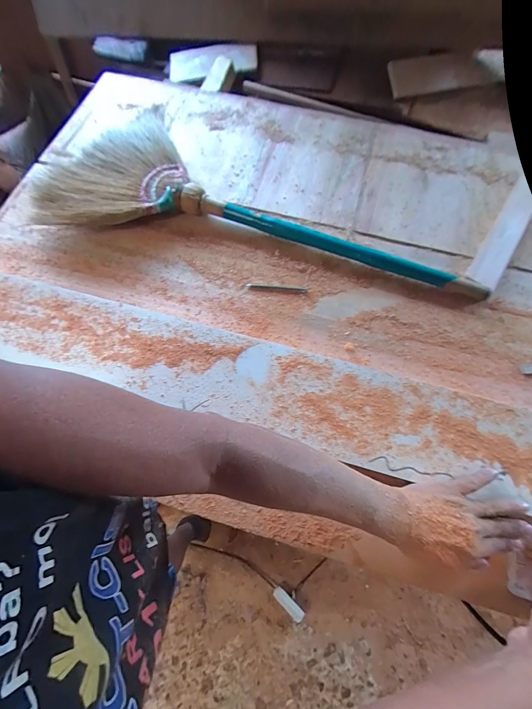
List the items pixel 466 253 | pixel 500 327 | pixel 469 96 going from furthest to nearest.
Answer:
pixel 469 96 > pixel 466 253 > pixel 500 327

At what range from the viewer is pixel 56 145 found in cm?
56.5

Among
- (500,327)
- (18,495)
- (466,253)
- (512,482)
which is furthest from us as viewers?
(466,253)

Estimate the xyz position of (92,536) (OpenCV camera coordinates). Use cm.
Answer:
(-14.6, 15.3, 24.0)

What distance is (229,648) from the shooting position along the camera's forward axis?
938 millimetres

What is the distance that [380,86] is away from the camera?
2.300 ft

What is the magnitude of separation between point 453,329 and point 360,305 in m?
0.151

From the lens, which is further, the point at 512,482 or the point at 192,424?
the point at 512,482

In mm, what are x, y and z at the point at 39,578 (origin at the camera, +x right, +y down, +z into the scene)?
(-141, 139, 177)

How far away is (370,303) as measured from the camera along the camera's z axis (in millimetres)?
472

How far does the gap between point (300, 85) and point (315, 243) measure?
0.661 m

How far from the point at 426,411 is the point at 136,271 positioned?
1.637 ft

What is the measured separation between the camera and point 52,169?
1.699ft

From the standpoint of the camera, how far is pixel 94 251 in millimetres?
496

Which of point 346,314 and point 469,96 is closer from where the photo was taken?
point 346,314

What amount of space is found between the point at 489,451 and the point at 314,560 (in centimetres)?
97.7

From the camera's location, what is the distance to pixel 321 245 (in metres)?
0.494

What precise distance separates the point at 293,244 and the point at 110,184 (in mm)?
325

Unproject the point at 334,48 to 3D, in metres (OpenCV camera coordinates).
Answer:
(0.188, -0.839, 0.783)

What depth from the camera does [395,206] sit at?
1.752 feet

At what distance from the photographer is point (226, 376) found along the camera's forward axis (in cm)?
40.7

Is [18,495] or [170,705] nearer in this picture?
[18,495]

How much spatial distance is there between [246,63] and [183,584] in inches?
63.41
